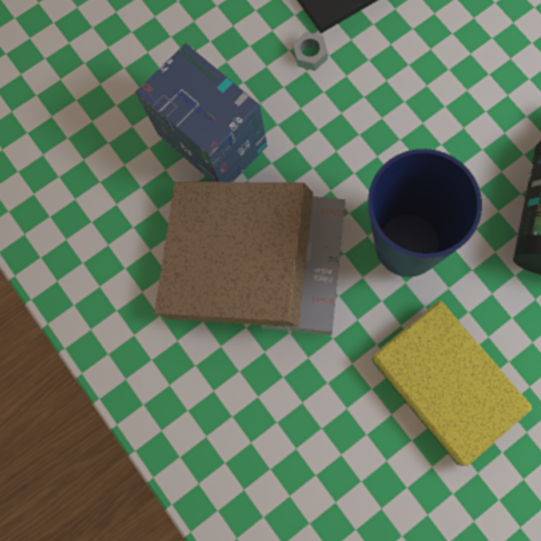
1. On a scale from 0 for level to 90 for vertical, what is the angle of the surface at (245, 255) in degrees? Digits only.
16
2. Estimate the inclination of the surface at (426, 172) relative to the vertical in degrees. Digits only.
6
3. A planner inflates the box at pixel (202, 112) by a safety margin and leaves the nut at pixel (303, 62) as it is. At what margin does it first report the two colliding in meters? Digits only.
0.068
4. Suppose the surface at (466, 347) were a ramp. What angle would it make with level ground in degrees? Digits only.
1
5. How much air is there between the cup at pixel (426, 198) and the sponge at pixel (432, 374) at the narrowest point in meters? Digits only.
0.024
